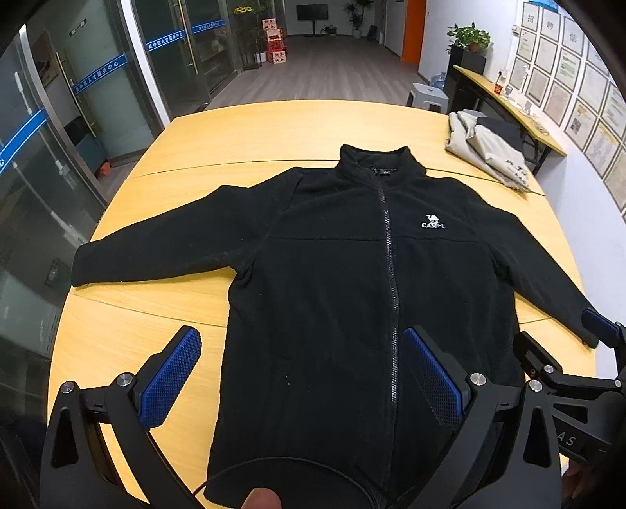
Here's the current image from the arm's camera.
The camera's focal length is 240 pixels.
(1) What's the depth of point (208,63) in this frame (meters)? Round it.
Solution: 2.59 meters
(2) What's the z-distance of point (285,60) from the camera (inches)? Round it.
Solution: 154 inches
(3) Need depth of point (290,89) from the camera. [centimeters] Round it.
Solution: 285 centimeters
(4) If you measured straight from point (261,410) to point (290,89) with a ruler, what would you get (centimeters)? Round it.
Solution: 364 centimeters
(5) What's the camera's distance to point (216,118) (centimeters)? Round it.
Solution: 79 centimeters
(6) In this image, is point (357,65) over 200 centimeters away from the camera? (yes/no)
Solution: Yes
